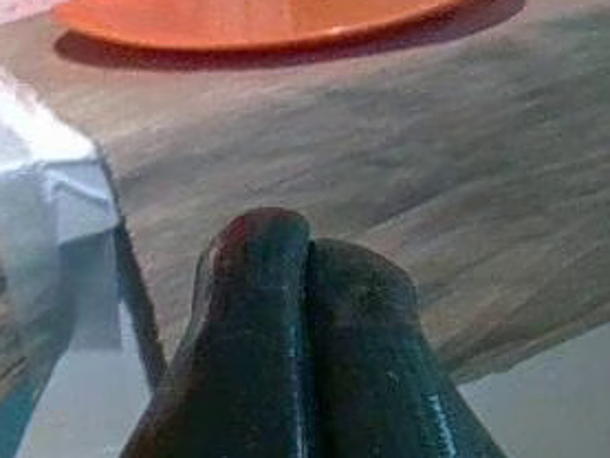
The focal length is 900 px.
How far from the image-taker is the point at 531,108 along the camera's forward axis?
0.420 m

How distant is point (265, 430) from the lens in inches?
2.52

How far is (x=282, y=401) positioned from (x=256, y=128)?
28.7cm

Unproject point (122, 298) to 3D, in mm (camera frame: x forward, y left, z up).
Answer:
(351, 73, -28)

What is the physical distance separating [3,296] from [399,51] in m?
0.191

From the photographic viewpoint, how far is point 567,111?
0.433 meters

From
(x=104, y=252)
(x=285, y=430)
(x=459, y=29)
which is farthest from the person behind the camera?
(x=459, y=29)

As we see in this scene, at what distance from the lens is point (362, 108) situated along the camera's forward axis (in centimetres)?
37.0

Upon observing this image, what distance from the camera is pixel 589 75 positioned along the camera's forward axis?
43.0 centimetres

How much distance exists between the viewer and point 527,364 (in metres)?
0.504

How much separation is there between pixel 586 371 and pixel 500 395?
0.064m

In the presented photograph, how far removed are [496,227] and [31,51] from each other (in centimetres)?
24.8

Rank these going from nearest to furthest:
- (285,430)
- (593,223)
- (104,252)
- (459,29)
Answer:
(285,430) < (104,252) < (459,29) < (593,223)

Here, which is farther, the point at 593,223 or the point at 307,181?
the point at 593,223

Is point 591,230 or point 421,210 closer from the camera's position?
point 421,210

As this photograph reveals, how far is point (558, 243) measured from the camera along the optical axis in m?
0.473

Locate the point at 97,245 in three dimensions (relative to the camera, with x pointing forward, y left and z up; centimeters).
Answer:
(33.5, 7.9, -0.6)

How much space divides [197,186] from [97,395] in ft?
0.355

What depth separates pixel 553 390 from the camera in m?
0.525

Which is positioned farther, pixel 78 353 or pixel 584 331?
pixel 584 331

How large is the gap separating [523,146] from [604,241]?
3.85 inches

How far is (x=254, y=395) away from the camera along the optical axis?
0.219 ft

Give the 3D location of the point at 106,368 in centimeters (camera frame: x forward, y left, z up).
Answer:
(37.6, 8.5, -6.0)
